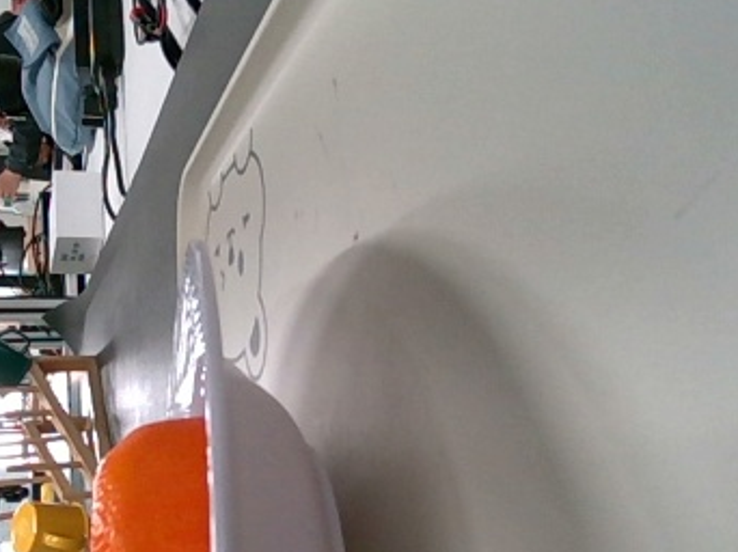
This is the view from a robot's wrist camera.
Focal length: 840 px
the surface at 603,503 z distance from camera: 13.3cm
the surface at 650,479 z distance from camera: 12.4cm
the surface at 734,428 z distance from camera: 11.1cm
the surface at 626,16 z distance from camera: 13.4cm
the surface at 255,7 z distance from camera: 35.8cm
